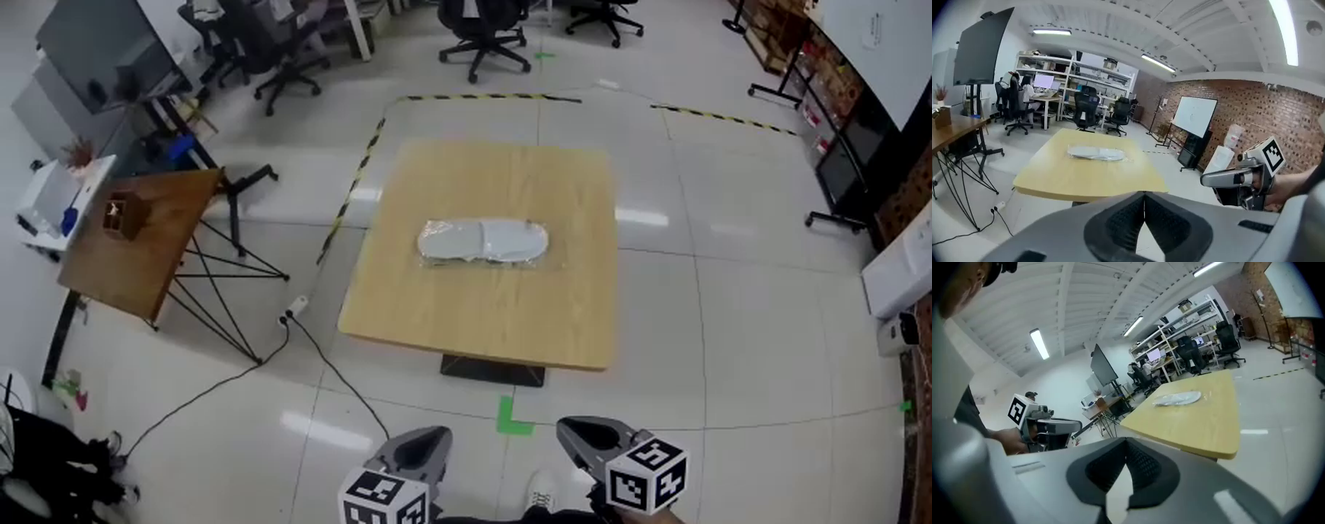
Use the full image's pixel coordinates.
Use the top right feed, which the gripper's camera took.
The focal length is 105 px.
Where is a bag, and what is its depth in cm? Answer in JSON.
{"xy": [1098, 152], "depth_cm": 52.2}
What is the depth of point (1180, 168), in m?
2.37
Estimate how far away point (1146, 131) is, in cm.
486.4
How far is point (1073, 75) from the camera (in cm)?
239.8
